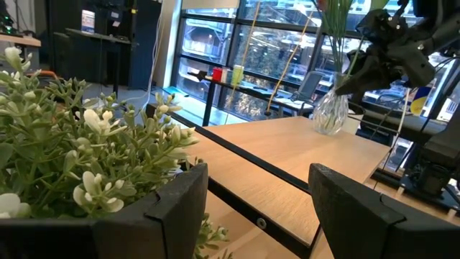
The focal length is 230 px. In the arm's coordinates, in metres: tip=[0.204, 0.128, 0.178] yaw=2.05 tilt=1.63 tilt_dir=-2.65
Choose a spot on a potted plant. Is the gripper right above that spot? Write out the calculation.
Potted plant: pixel (99, 201)
Going straight down, the gripper lands at: (228, 254)
Gap right in the picture ≈ -0.057 m
Gap up in the picture ≈ -0.025 m (as if seen from straight overhead; perspective puts the point's pixel above the landing spot)
Picture right, in the arm's axes = (cos(yaw), sin(yaw)) = (cos(2.05), sin(2.05)) = (-0.461, 0.887)
Picture up, in the arm's axes = (-sin(yaw), cos(yaw)) = (-0.887, -0.461)
Move = gap right × picture right + gap up × picture up = -0.057 × (-0.461, 0.887) + (-0.025) × (-0.887, -0.461) = (0.048, -0.039) m
Goal = tip + move = (0.204, 0.128) + (0.048, -0.039) = (0.252, 0.089) m
Length of the move = √(0.048² + (-0.039)²) = 0.062 m
Lined up (within 0.02 m)? 0.062 ≥ 0.02, so no
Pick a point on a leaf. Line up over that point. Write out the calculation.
Leaf: pixel (7, 150)
Going straight down, the gripper lands at: (228, 254)
Gap right in the picture ≈ -0.098 m
Gap up in the picture ≈ -0.017 m (as if seen from straight overhead; perspective puts the point's pixel above the landing spot)
Picture right, in the arm's axes = (cos(yaw), sin(yaw)) = (cos(2.05), sin(2.05)) = (-0.461, 0.887)
Picture up, in the arm's axes = (-sin(yaw), cos(yaw)) = (-0.887, -0.461)
Move = gap right × picture right + gap up × picture up = -0.098 × (-0.461, 0.887) + (-0.017) × (-0.887, -0.461) = (0.060, -0.079) m
Goal = tip + move = (0.204, 0.128) + (0.060, -0.079) = (0.264, 0.049) m
Length of the move = √(0.060² + (-0.079)²) = 0.099 m
Lined up to begin with (within 0.02 m)? 0.099 ≥ 0.02, so no
